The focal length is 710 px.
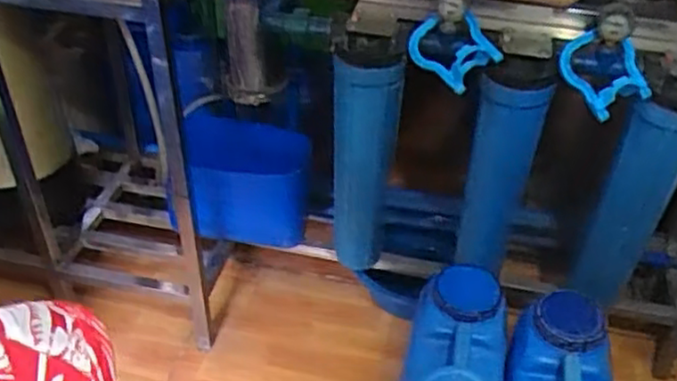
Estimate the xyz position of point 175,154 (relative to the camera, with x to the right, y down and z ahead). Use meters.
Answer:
(-0.324, -0.072, 1.411)

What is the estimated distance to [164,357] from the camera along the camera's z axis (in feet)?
5.371

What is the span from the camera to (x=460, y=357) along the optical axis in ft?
3.986

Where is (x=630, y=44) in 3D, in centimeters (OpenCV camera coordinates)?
(43.9, -22.1, 106.6)

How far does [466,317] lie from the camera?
123.6 cm

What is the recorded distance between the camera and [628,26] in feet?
3.397

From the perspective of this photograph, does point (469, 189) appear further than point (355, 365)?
No

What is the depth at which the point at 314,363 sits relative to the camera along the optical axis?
161.3 cm

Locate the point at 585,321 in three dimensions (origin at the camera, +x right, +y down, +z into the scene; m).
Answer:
(0.415, 0.220, 1.188)

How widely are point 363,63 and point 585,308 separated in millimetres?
560

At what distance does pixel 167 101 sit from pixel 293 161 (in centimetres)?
32.2

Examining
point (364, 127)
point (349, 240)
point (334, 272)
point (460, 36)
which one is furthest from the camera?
point (334, 272)

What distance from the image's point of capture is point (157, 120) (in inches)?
53.48

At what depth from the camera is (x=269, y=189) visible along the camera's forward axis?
5.041ft

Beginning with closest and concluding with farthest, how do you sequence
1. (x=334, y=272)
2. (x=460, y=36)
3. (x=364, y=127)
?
(x=460, y=36) < (x=364, y=127) < (x=334, y=272)

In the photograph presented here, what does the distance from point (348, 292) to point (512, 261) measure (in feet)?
1.367

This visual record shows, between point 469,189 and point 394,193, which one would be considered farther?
point 394,193

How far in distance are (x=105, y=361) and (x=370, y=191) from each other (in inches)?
47.55

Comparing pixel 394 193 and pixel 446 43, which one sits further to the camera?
pixel 394 193

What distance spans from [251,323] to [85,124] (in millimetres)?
726

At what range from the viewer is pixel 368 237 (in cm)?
150.4

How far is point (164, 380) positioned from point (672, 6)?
4.329 feet

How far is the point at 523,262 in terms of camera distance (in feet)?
5.753
